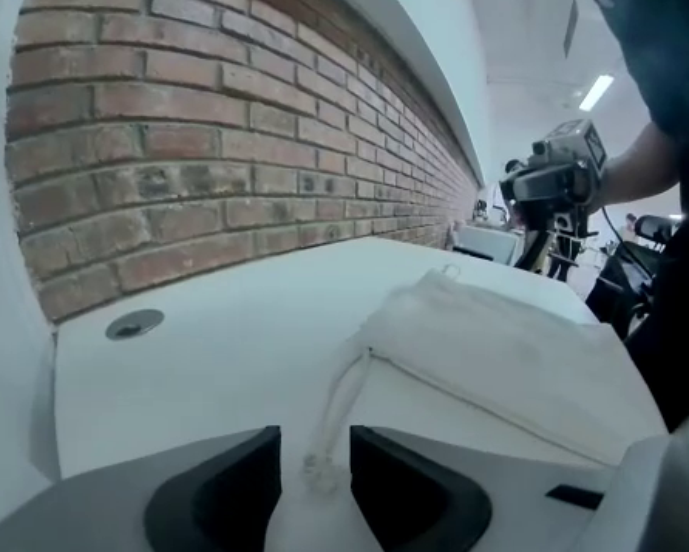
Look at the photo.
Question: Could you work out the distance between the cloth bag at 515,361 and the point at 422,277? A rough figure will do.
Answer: The distance separating the cloth bag at 515,361 and the point at 422,277 is roughly 22 centimeters.

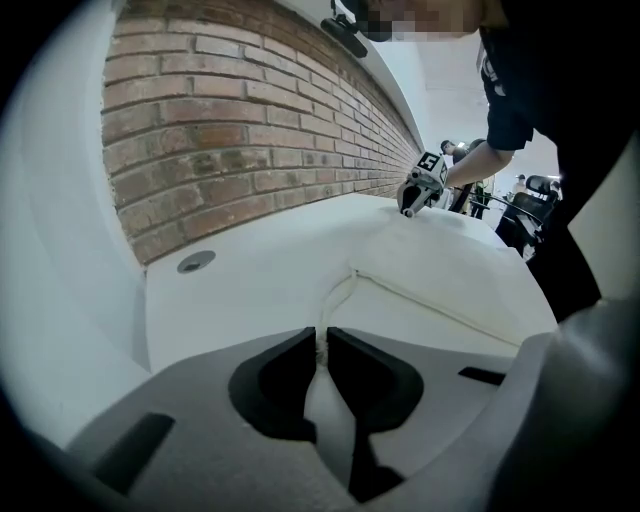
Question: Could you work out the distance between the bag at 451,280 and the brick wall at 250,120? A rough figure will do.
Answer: The distance separating the bag at 451,280 and the brick wall at 250,120 is roughly 49 centimeters.

